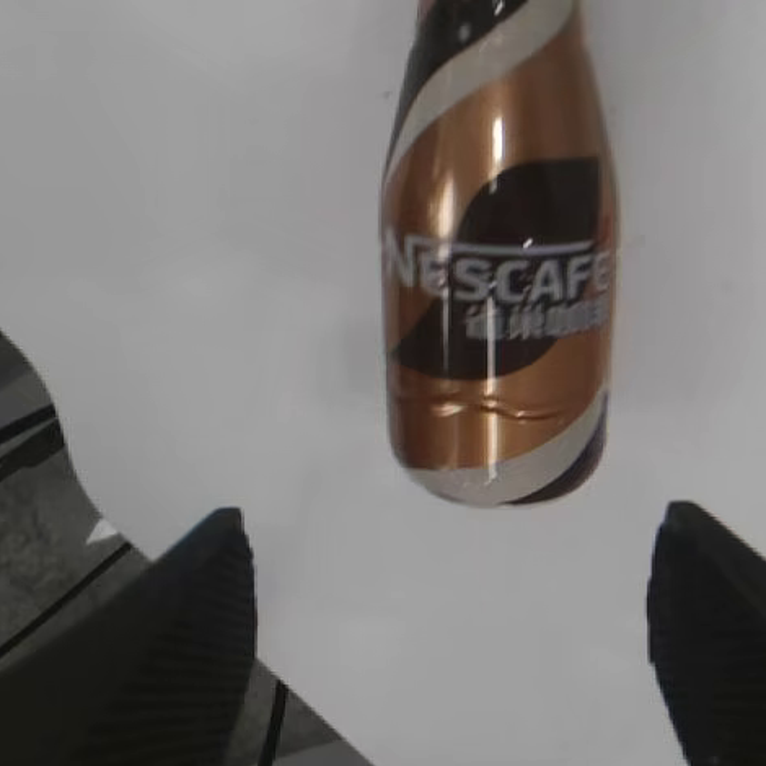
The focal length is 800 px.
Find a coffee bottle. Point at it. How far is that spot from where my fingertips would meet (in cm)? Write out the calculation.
Where the fingertips would meet: at (449, 528), depth ≈ 12.1 cm
Coffee bottle: at (497, 261), depth ≈ 17.0 cm
Forward = object depth − fingertip depth = 17.0 − 12.1 = 4.9 cm
Right of the fingertips ≈ 1.0 cm
Down from the fingertips ≈ -4.7 cm
Total distance = √(forward² + right² + down²) = √(4.9² + 1.0² + (-4.7)²) = 6.9 cm
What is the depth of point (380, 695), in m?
0.292
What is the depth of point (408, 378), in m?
0.188
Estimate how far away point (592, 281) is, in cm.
17.7
